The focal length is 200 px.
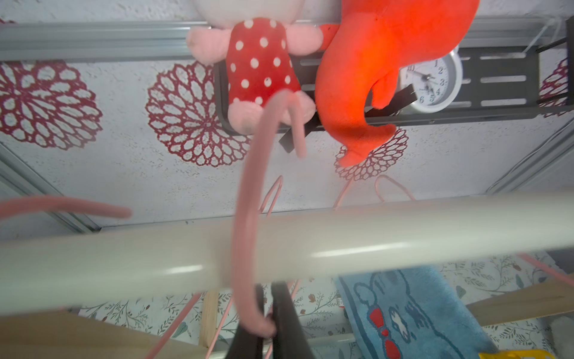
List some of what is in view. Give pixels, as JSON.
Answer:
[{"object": "rail", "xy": [403, 235]}]

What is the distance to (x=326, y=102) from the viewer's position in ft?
0.676

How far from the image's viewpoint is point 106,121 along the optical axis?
0.334 metres

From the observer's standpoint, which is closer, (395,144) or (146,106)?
(146,106)

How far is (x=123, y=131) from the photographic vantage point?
351 mm

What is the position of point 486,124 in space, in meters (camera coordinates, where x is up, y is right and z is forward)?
(0.110, 0.469, 0.438)

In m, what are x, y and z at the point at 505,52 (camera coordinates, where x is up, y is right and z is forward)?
(0.172, 0.343, 0.294)

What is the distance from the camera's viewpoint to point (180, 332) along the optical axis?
1.297ft

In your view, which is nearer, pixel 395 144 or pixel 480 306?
pixel 480 306

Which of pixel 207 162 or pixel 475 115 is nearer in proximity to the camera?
pixel 475 115

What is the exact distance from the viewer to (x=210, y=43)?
0.192 metres

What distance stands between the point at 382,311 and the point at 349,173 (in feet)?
0.915

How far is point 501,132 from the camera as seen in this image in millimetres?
457

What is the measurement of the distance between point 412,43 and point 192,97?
0.967 ft

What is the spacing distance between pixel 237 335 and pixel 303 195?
494 mm

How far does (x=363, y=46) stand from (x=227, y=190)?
392 millimetres

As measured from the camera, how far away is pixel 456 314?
0.725ft

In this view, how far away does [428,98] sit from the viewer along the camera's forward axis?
0.803 feet
